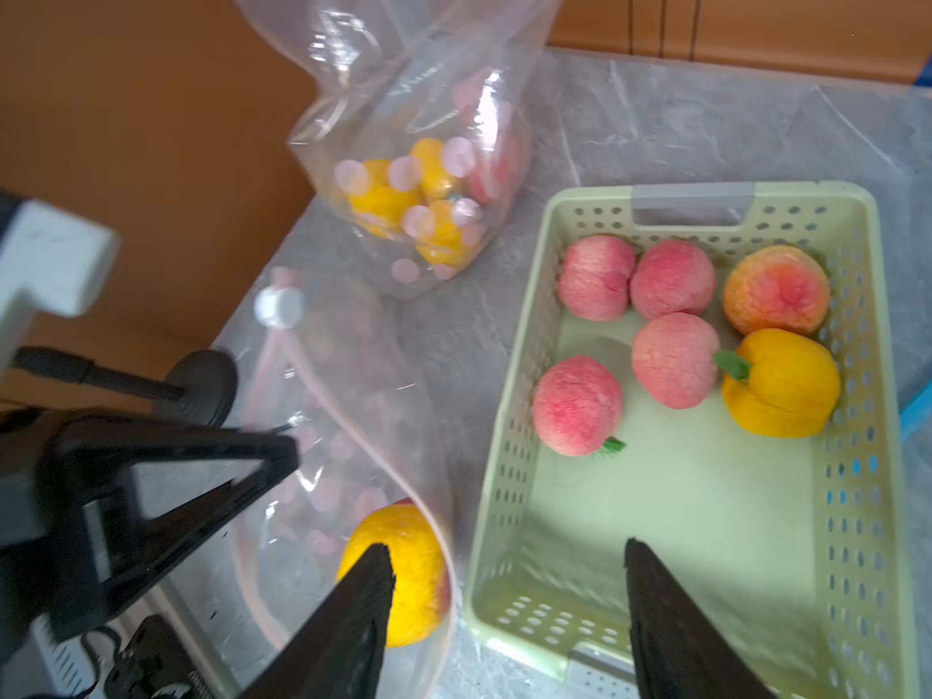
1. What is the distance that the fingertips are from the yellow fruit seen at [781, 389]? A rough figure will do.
Around 22 cm, I'd say.
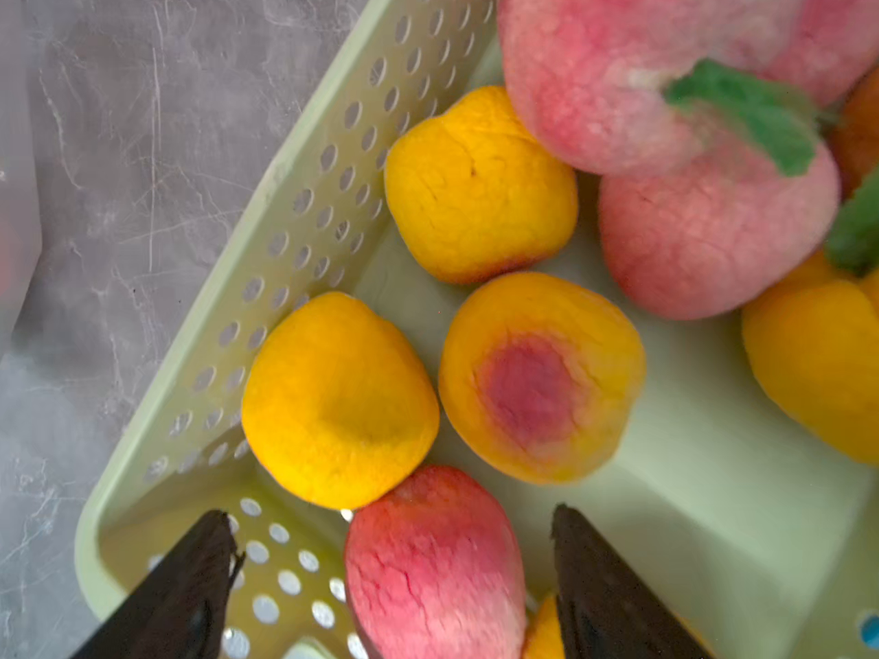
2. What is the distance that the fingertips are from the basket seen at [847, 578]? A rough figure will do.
Around 16 cm, I'd say.
